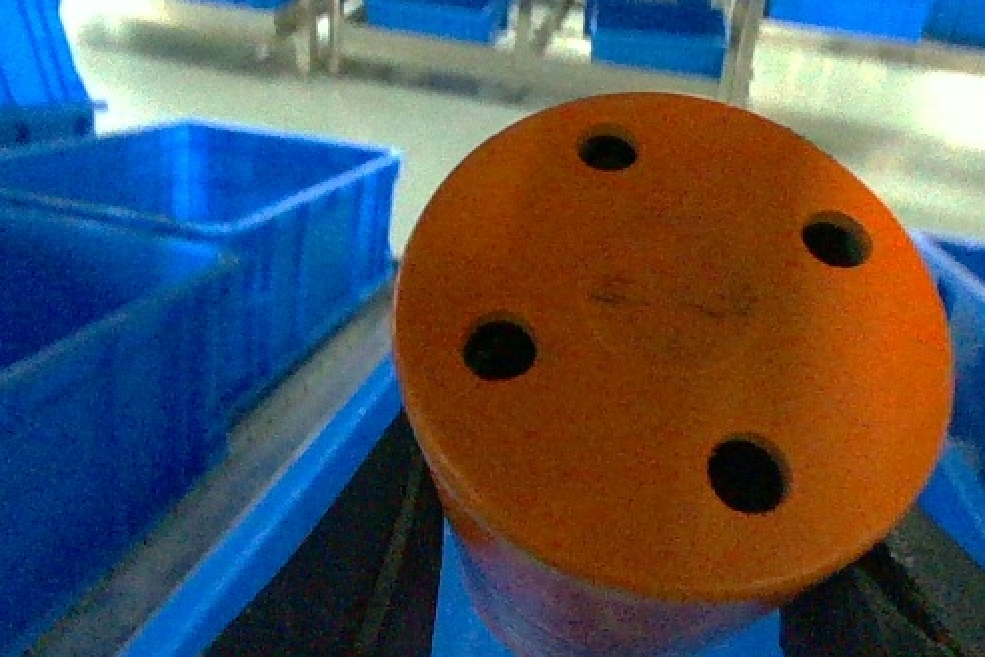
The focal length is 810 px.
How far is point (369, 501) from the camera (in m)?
0.072
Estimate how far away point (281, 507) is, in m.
0.327
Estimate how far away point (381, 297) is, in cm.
99.3
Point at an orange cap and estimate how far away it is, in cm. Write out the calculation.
Pixel: (675, 365)
Edge pixels: (534, 115), (785, 599)
Size in the image = √((785 - 534)² + (599 - 115)²) = 545 px
Physical size ≈ 4.6 cm
Depth = focal length · physical size / size in the image = 810 · 4.6 / 545 = 6.8 cm
